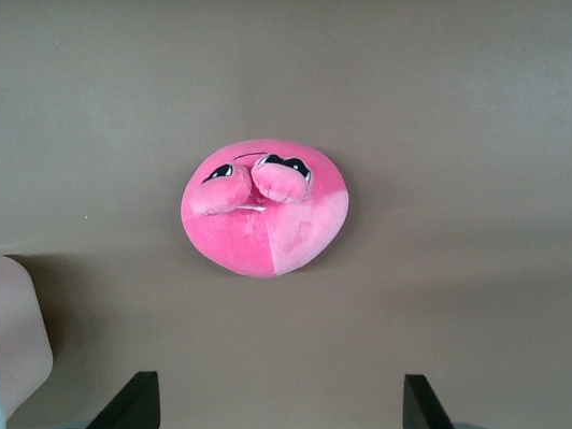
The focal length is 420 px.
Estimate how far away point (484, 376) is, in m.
0.58
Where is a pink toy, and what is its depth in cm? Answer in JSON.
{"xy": [266, 200], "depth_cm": 40.2}
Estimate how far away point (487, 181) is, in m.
0.53
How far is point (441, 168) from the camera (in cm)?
53.1
